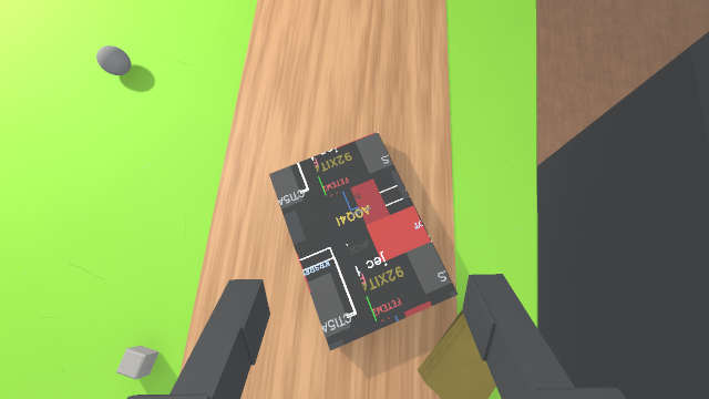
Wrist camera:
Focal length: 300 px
camera depth of the block @ (x=458, y=366)	222 millimeters
the cube @ (x=137, y=361) depth (from camera)	256 millimeters
the ball @ (x=113, y=60) camera depth	348 millimeters
